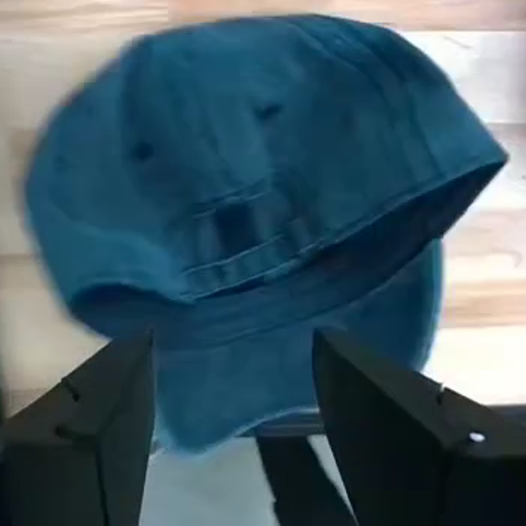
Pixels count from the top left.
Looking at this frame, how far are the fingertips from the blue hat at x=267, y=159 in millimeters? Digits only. 154
